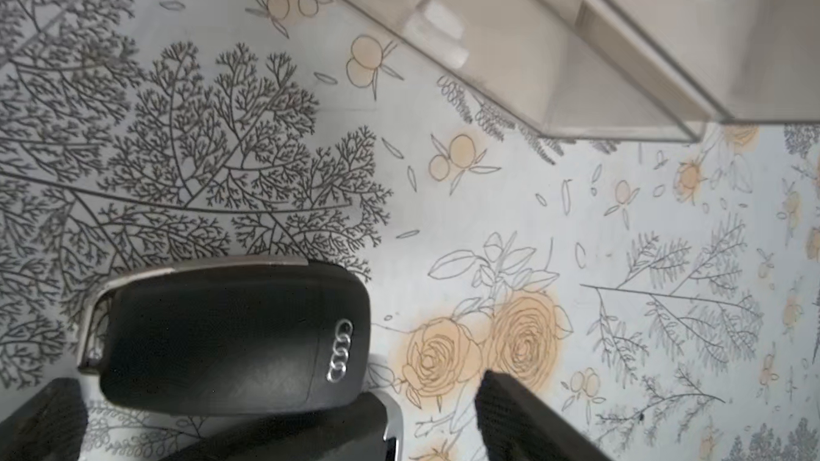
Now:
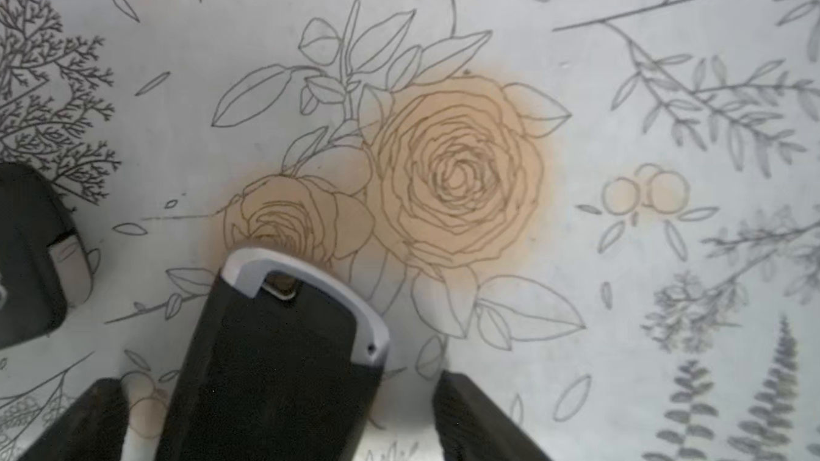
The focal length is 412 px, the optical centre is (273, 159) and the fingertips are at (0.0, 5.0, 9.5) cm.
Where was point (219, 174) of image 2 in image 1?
[420, 307]
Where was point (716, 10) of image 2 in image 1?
[630, 299]
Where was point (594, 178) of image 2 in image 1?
[571, 369]
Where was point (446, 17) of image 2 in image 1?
[546, 259]
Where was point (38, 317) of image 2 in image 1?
[350, 396]
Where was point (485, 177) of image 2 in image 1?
[533, 353]
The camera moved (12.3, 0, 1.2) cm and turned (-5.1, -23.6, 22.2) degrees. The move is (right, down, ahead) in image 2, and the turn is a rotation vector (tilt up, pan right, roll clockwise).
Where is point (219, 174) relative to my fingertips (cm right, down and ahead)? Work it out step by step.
Same point in image 1: (420, 307)
Lens distortion: small
Corrected for the turn = (420, 307) rotated by (5.1, 23.6, -22.2) degrees = (707, 183)
Disparity in x = 707 − 219 = 488 px
Pixels from centre = 707 − 273 = 434 px
Depth = (focal length × move right − pixels from centre × move ahead) / disparity = (412 × 12.3 − 434 × 1.2) / 488 = (5067.6 − 520.8) / 488 = 4546.8 / 488 = 9.3 cm
Right of the camera = (x − centre x) × depth / focal length = (219 − 273) × 9.3 / 412 = -1.2 cm
Down from the camera = (y − centre y) × depth / focal length = (174 − 159) × 9.3 / 412 = 0.3 cm
Offset = (right, down, depth) − fingertips = (-1.2, 0.3, 9.3) − (0.0, 5.0, 9.5) = (-1.2, -4.7, -0.2) cm
Between the fingers? no
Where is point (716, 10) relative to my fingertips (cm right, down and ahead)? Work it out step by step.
Same point in image 1: (630, 299)
Lens distortion: small
Corrected for the turn = (630, 299) rotated by (5.1, 23.6, -22.2) degrees = (1176, 49)
Disparity in x = 1176 − 716 = 460 px
Pixels from centre = 1176 − 273 = 903 px
Depth = (focal length × move right − pixels from centre × move ahead) / disparity = (412 × 12.3 − 903 × 1.2) / 460 = (5067.6 − 1083.6) / 460 = 3984 / 460 = 8.7 cm
Right of the camera ≈ 9.4 cm
Down from the camera ≈ -3.0 cm
Offset = (right, down, depth) − fingertips = (9.4, -3.0, 8.7) − (0.0, 5.0, 9.5) = (9.4, -8.0, -0.8) cm
Between the fingers? no
